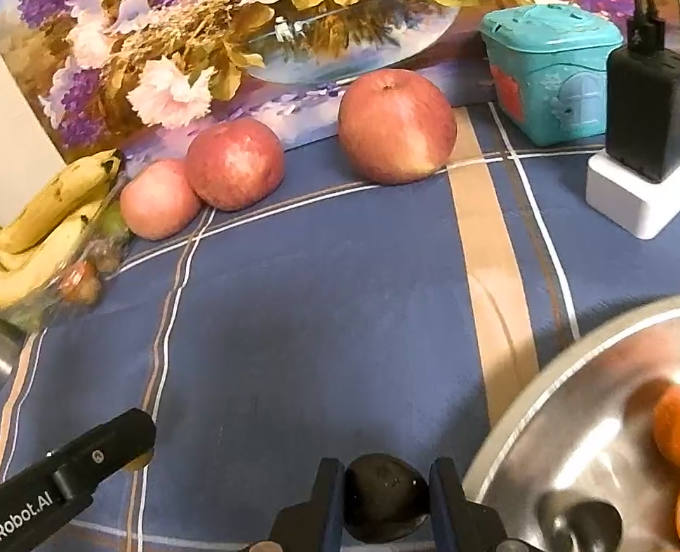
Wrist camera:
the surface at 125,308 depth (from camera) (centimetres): 31.8
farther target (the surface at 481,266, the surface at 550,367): surface at 481,266
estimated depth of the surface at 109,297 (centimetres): 33.9
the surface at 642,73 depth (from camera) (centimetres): 14.4
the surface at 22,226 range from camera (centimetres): 33.1
